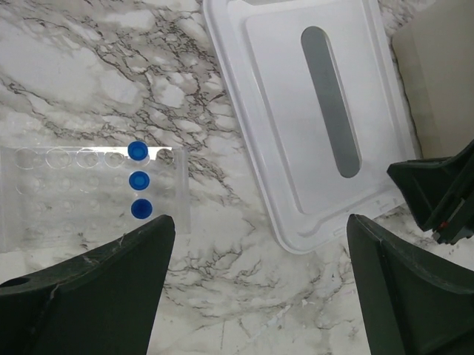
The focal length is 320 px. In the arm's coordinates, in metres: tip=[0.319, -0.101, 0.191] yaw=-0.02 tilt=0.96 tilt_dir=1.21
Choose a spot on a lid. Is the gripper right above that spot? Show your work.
Lid: at (316, 111)
Spot straight below the gripper: (189, 203)
Offset right in the image ≈ 0.140 m
Offset up in the image ≈ 0.101 m
Image right, in the arm's axes = (cos(yaw), sin(yaw)) = (cos(-0.02), sin(-0.02)) = (1.000, -0.020)
Image up, in the arm's axes = (-sin(yaw), cos(yaw)) = (0.020, 1.000)
Move = offset right × image right + offset up × image up = 0.140 × (1.000, -0.020) + 0.101 × (0.020, 1.000) = (0.142, 0.098) m
New position = tip + move = (0.319, -0.101) + (0.142, 0.098) = (0.461, -0.003) m
Length of the move = √(0.142² + 0.098²) = 0.173 m
Lined up (within 0.02 m)? 0.173 ≥ 0.02, so no
